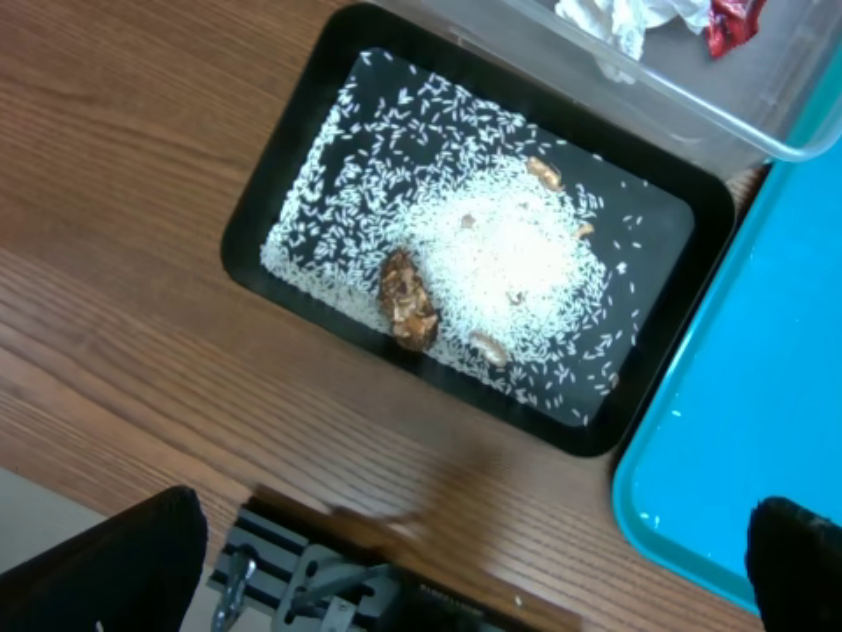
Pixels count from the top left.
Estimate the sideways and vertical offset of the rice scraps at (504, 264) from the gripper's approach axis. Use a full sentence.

It's 1.7 centimetres right and 6.1 centimetres down in the gripper's frame.

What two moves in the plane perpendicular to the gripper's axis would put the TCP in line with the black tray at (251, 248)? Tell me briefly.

Move the gripper 15.0 centimetres left and 5.2 centimetres down.

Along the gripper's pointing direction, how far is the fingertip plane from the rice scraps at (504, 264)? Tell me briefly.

28.1 centimetres more.

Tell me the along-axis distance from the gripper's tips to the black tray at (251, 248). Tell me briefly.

That'd be 28.5 centimetres.

